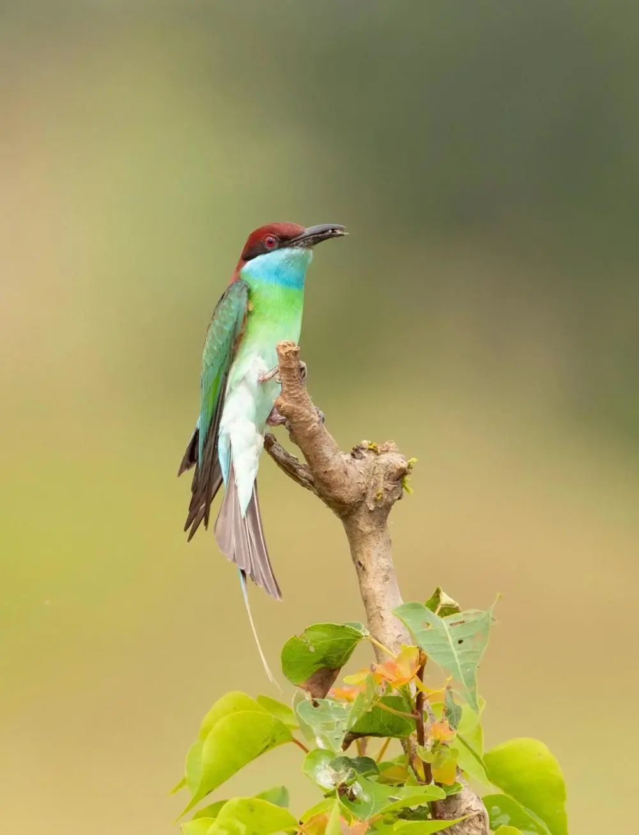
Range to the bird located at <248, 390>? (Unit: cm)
68.7 centimeters.
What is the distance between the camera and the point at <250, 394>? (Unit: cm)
68.6 centimeters.
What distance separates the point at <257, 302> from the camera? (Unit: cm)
70.3 centimeters.
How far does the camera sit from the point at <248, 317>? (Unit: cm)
70.2 centimeters.
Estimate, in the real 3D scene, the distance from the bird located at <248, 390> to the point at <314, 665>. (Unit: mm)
277 millimeters.
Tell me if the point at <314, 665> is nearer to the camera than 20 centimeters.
No.
